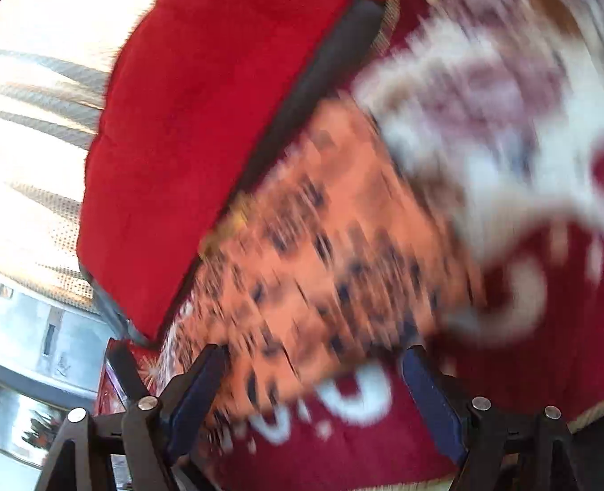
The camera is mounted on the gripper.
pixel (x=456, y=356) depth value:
13.6 centimetres
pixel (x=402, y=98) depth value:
26.9 centimetres
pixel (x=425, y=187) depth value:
20.0 centimetres
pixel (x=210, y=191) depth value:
55.3 centimetres
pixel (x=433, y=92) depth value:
23.4 centimetres
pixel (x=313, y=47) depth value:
38.5 centimetres
